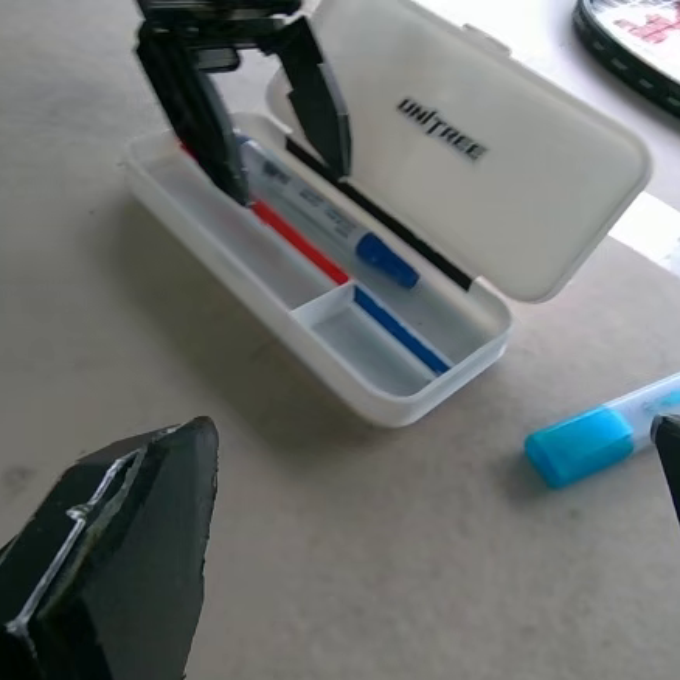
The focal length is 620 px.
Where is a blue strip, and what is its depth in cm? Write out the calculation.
Position in the image: (364, 298)
Edge pixels: (354, 292), (444, 371)
Span in the image = sqrt((444 - 354)**2 + (371 - 292)**2) = 120 px
Physical span ~ 5.4 cm
Depth = focal length * physical span / span in the image = 620 * 5.4 / 120 = 27.9 cm
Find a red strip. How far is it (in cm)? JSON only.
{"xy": [260, 208], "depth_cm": 30.1}
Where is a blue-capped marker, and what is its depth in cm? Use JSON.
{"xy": [575, 449], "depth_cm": 23.5}
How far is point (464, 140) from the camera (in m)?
0.273
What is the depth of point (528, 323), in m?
0.288
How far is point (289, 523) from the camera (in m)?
0.209
